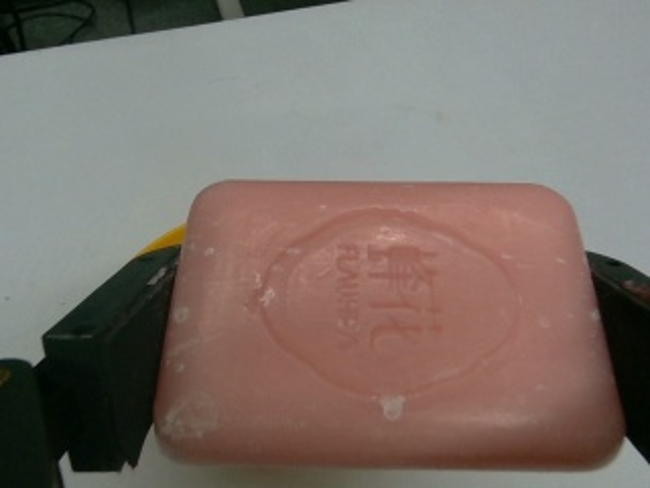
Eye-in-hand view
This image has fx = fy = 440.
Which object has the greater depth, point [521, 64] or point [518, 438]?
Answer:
point [521, 64]
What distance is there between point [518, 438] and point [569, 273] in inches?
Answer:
1.2 inches
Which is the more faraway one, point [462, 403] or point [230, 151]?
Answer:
point [230, 151]
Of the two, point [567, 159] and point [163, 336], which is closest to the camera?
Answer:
point [163, 336]
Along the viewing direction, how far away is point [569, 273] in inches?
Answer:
3.0 inches
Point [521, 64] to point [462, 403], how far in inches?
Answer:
11.1 inches
